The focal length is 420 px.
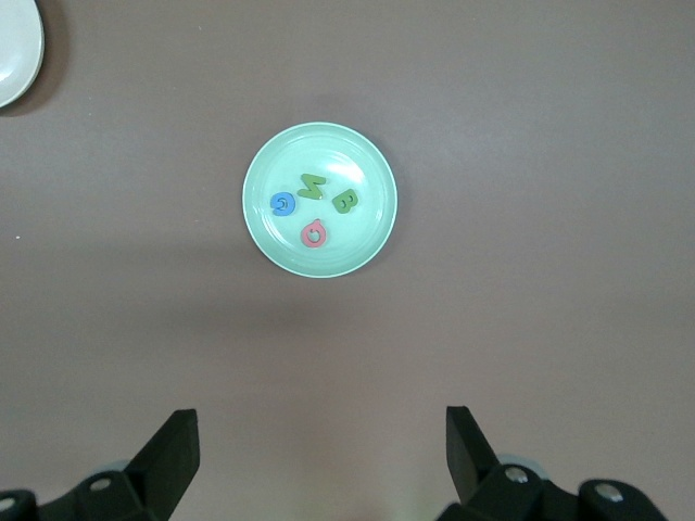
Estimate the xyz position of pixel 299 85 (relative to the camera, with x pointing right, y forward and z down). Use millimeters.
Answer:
(-65, 539, -228)

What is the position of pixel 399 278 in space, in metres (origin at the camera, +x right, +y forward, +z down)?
(0.068, 0.580, 0.022)

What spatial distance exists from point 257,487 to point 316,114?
1.823ft

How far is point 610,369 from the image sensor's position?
59.8 cm

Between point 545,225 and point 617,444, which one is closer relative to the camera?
point 545,225

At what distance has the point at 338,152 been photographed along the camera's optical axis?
0.547m

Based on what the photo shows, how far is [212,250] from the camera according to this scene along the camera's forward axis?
57.8 centimetres

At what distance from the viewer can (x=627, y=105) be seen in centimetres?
53.6

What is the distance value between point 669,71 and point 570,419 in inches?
19.20

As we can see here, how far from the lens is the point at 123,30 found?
0.532 metres

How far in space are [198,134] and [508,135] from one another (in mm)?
407

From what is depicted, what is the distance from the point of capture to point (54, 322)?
60.0 centimetres

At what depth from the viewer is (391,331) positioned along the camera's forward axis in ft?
1.946

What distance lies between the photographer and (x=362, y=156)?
0.546 meters

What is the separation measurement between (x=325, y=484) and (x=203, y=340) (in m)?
0.288

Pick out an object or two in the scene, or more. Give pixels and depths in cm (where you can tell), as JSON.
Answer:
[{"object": "cream-beige plate", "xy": [16, 55]}, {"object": "pale green plate", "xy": [364, 232], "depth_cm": 56.3}]

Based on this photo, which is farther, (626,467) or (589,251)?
(626,467)
